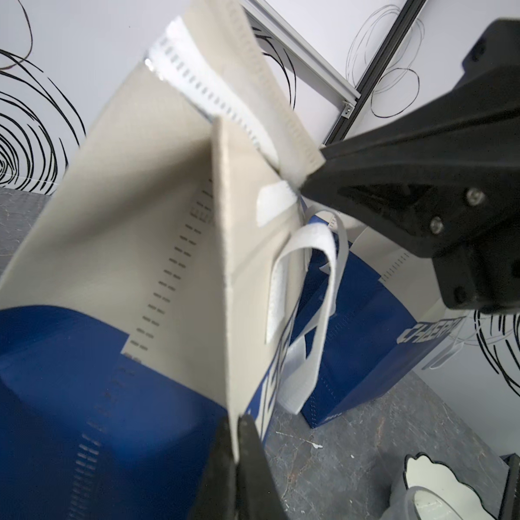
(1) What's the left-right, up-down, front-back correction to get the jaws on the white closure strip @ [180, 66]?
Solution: Left 1.3 centimeters / up 9.6 centimeters / forward 2.0 centimeters.
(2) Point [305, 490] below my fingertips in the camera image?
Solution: Yes.
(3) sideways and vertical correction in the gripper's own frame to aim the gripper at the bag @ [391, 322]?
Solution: Right 17.3 centimeters / down 11.1 centimeters.
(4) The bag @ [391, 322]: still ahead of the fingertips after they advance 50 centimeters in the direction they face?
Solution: No.
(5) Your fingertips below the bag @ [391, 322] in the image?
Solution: Yes.
